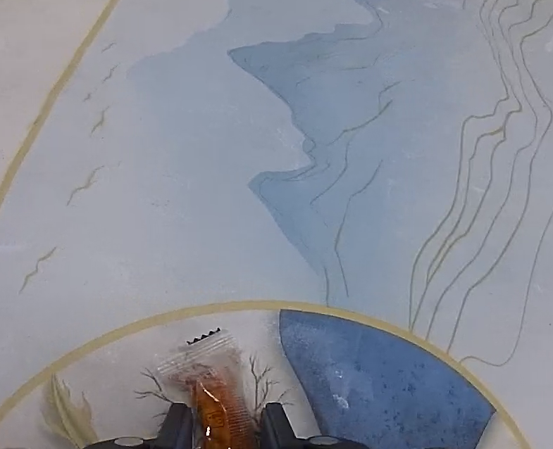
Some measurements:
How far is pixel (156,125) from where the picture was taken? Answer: The camera is 20.7 centimeters from pixel (156,125).
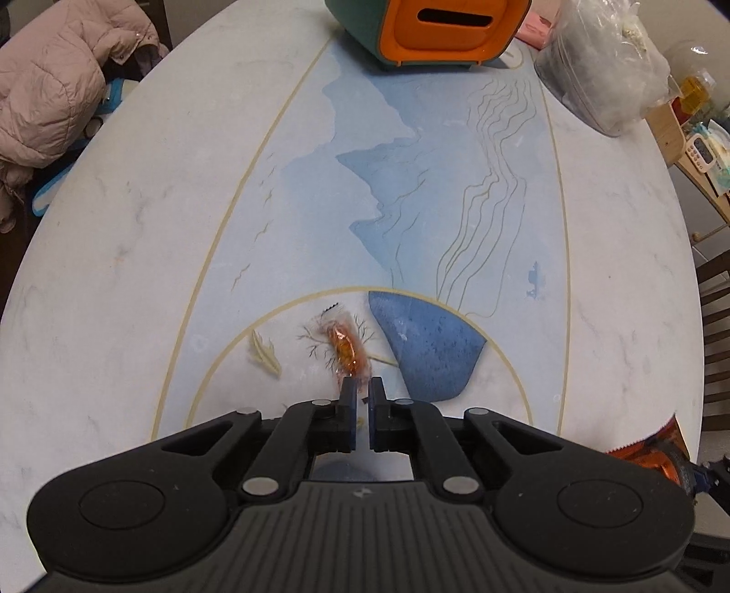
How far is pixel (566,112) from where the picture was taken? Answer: The camera is 36.4 centimeters from pixel (566,112).
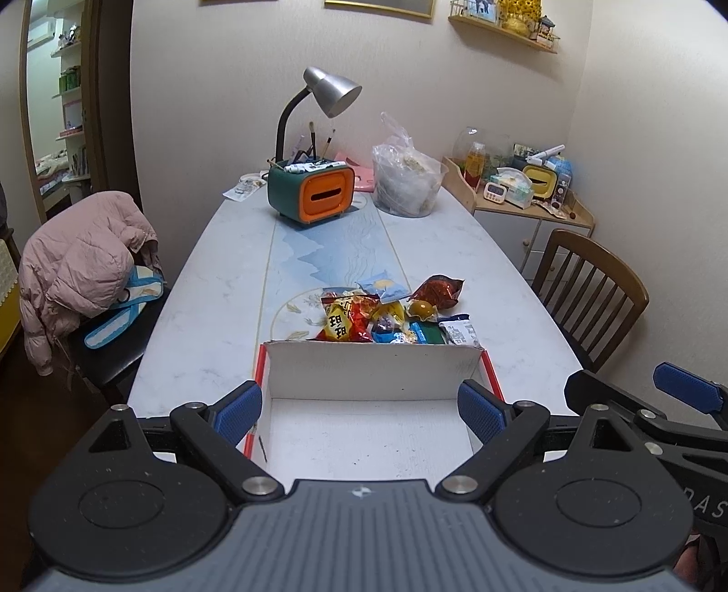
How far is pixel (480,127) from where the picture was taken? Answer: The camera is 119.3 centimeters from pixel (480,127).
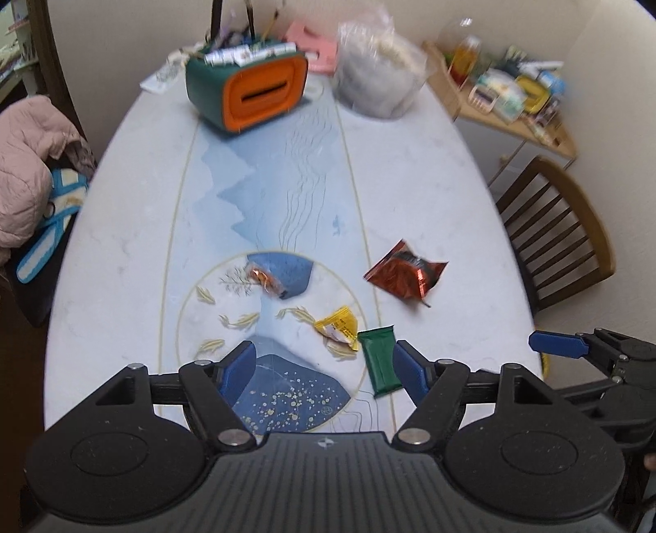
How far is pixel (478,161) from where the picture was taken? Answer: The camera is 85.2 centimeters from pixel (478,161).
